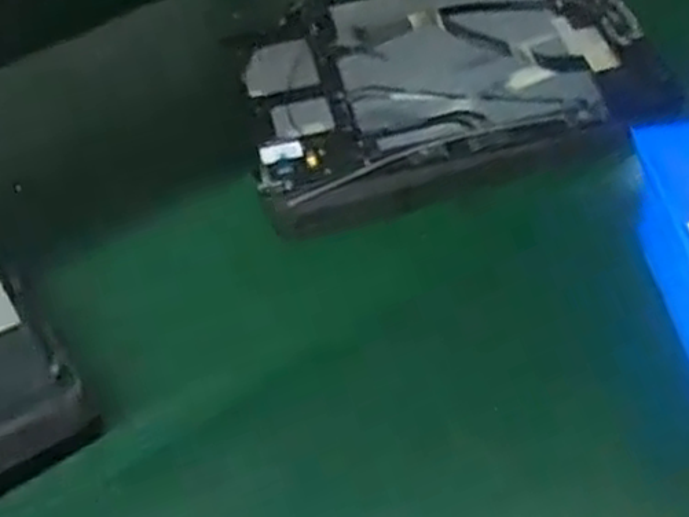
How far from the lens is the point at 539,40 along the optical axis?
22.11 inches

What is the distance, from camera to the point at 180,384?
1.508ft

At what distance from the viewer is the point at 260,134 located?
0.531 m

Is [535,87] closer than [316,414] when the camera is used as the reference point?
No

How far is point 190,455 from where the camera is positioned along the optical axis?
45.2 centimetres

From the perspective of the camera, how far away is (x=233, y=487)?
453 mm

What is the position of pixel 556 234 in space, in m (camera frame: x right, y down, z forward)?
(0.109, -0.012, 0.495)

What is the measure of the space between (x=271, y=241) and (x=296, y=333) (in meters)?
0.049

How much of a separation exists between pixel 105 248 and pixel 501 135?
213mm

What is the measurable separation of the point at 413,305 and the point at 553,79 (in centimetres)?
16.2

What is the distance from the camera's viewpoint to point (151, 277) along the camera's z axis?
1.561 ft

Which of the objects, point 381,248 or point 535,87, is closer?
point 381,248

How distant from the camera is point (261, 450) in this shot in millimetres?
461

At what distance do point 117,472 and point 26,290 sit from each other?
9.5 cm

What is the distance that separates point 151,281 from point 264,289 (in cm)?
5.3

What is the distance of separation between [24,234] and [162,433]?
0.400 ft

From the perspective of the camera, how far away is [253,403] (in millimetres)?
466

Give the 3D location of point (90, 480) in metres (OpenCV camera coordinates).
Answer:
(-0.108, 0.094, 0.435)

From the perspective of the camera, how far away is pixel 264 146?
522 millimetres

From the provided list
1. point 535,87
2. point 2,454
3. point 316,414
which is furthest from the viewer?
point 535,87

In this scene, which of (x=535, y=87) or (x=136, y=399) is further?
(x=535, y=87)

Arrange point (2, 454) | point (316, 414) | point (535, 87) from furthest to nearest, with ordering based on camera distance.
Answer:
point (535, 87) > point (316, 414) > point (2, 454)

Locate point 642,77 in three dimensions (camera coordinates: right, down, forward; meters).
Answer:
(0.170, -0.103, 0.537)
